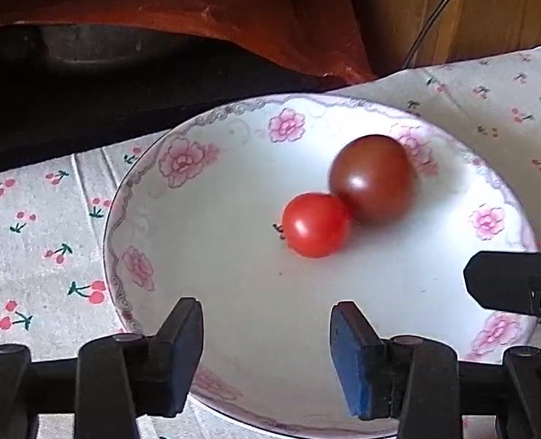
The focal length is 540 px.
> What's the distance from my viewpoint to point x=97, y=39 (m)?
0.344 m.
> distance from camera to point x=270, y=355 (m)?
0.206 m.
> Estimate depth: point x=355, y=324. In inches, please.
5.0 in.
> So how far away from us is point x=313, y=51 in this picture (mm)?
407 mm.
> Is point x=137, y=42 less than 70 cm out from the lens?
Yes.
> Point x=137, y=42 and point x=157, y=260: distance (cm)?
19.8 cm.
